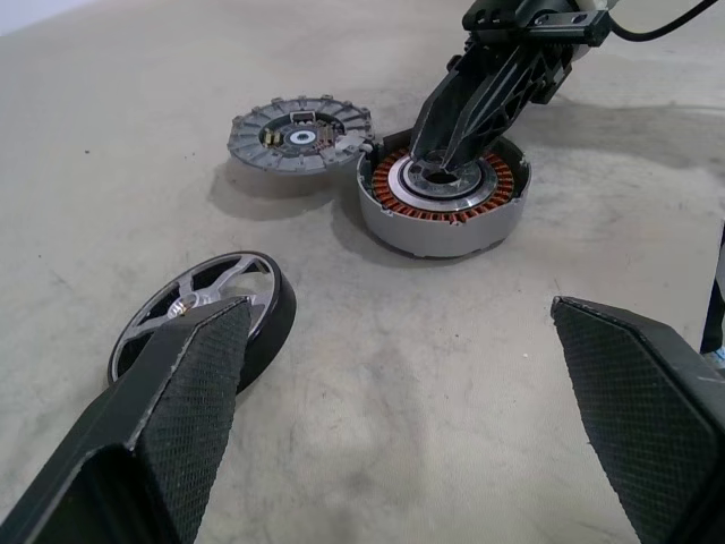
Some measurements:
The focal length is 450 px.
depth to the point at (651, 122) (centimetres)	30.4
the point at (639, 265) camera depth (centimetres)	21.7
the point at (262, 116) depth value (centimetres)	29.6
